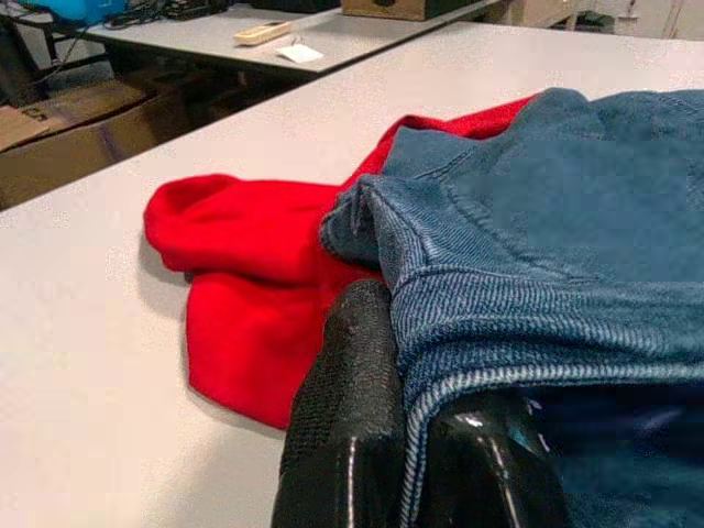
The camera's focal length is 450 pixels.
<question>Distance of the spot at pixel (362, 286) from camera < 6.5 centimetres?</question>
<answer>no</answer>
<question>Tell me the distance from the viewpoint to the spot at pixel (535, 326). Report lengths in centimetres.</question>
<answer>6.4 centimetres</answer>
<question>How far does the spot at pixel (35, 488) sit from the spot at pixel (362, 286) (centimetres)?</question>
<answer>21.6 centimetres</answer>
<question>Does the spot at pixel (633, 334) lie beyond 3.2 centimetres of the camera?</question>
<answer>yes</answer>
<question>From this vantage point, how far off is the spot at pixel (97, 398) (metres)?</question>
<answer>0.241 metres</answer>
